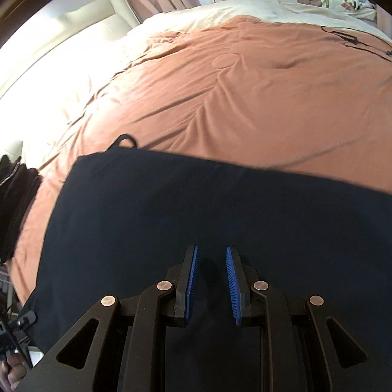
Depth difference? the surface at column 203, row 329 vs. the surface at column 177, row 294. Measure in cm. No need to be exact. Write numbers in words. Three centimetres
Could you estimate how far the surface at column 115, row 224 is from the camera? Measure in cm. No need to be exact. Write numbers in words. Sixteen centimetres
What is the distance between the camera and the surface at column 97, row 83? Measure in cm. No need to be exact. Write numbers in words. Fifty centimetres
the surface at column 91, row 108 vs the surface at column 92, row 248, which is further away The surface at column 91, row 108
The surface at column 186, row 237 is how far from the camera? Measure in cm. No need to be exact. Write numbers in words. Fourteen centimetres
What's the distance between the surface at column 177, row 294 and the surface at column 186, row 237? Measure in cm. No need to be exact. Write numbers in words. Seven centimetres
